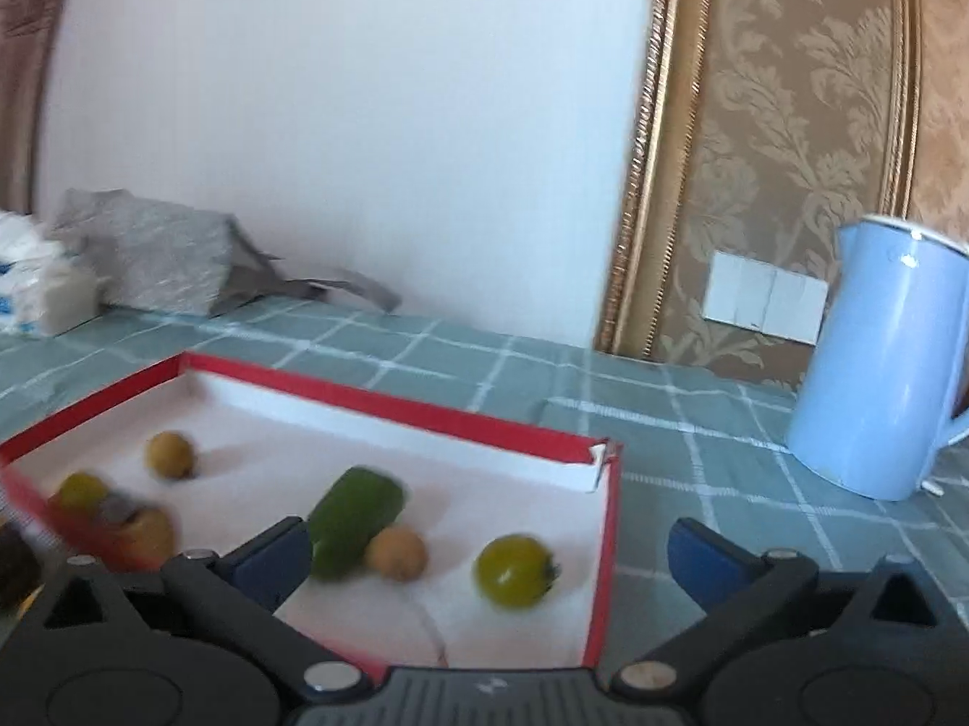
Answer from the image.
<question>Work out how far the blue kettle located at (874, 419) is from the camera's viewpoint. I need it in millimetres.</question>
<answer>Its depth is about 366 millimetres.</answer>
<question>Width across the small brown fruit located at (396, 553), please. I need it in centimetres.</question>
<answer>My estimate is 2.6 centimetres.</answer>
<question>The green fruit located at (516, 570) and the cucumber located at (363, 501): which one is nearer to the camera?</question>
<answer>It looks like the green fruit is nearer.</answer>
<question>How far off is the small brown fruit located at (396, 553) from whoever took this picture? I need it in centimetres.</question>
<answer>It's 22.6 centimetres away.</answer>
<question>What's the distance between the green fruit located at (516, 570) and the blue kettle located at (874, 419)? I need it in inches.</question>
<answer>That's roughly 13.7 inches.</answer>
